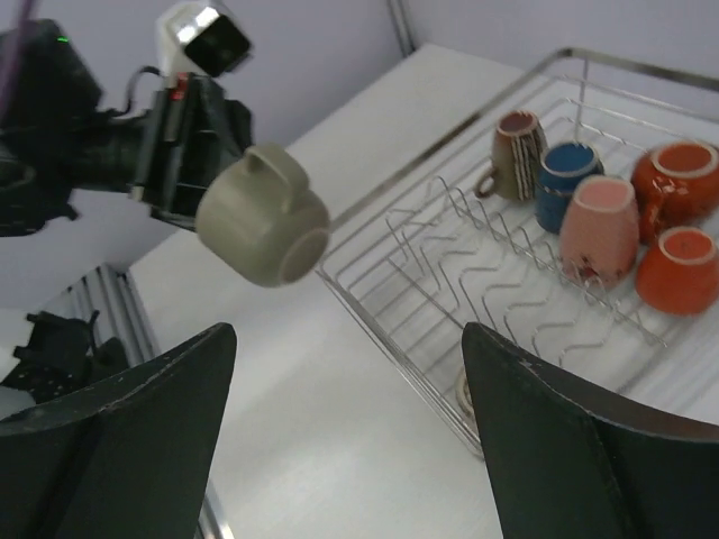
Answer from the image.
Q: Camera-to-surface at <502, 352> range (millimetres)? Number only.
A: 115
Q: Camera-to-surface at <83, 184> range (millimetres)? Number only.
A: 333
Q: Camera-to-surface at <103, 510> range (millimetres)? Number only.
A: 73
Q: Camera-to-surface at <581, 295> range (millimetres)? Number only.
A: 435
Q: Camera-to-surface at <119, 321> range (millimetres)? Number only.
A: 670
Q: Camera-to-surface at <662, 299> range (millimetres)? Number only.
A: 373
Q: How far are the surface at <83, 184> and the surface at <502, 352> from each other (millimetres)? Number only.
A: 343
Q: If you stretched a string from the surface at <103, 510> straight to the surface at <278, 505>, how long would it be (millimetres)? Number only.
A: 406
